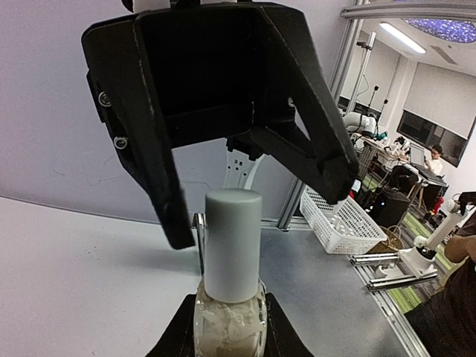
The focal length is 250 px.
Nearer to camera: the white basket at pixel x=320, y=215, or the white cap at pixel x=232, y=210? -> It looks like the white cap is nearer.
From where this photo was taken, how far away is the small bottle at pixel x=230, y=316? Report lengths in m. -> 0.06 meters or so.
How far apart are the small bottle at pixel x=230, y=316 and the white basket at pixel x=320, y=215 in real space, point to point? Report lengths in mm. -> I get 850 millimeters.
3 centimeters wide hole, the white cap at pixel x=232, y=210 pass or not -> Yes.
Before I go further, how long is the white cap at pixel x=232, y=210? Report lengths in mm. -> Roughly 33 millimeters.
